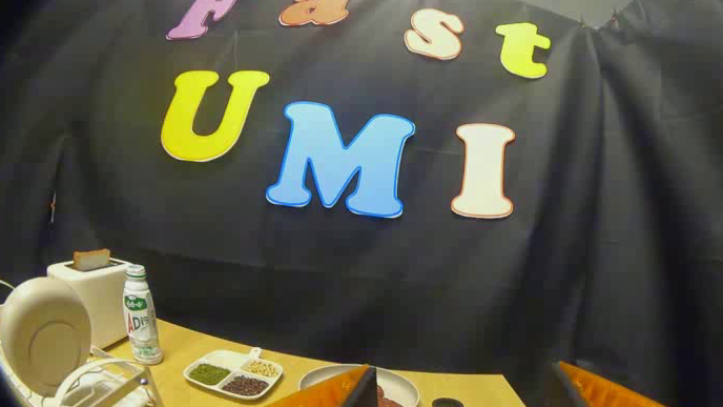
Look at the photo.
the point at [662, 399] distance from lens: 0.386 meters
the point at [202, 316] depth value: 0.806 meters
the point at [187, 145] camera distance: 0.866 meters
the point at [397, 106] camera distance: 0.898 meters
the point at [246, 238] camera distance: 0.838 meters
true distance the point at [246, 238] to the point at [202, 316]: 0.272 meters
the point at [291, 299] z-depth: 0.818 meters
